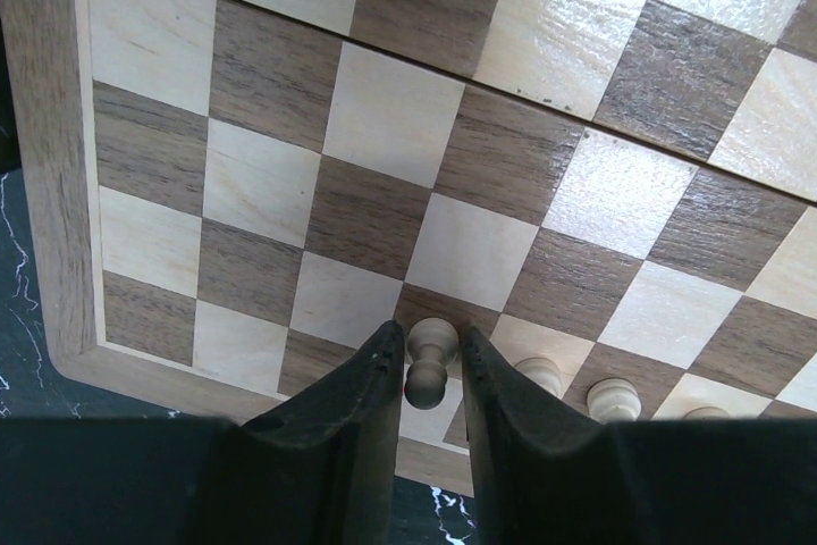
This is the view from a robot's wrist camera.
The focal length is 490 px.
how far away is the pale pawn at (428,361) from the camera in this shot Depth: 13.5 centimetres.
